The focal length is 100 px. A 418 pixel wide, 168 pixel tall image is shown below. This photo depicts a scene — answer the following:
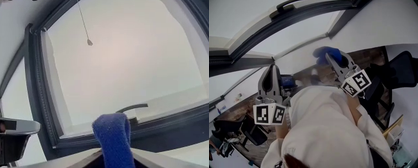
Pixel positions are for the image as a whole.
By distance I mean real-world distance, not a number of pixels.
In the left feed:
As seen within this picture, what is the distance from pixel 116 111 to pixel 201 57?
14.56 inches

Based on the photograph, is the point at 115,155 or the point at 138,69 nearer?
the point at 115,155

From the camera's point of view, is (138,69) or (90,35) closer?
(138,69)

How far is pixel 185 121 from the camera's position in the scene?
225 millimetres

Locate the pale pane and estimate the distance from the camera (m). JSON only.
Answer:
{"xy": [134, 43], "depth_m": 0.387}

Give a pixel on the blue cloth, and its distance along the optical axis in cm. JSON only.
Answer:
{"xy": [113, 133], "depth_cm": 7.5}

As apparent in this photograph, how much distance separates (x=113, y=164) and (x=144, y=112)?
0.327 metres

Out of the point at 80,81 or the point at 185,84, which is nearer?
the point at 185,84

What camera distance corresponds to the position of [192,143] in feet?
0.697

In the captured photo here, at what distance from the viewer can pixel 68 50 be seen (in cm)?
56.6

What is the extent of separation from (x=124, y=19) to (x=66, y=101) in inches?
19.38

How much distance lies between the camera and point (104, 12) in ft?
1.516

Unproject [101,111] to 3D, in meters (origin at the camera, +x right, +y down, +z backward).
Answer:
(-0.015, 0.123, -0.446)

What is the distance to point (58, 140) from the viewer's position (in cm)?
50.4

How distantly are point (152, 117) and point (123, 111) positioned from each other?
10.6 centimetres

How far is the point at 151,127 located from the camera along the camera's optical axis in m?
0.281

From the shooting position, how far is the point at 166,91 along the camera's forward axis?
320 millimetres

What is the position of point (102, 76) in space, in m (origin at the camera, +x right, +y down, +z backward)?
(-0.008, -0.031, -0.449)

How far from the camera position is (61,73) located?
0.583 m
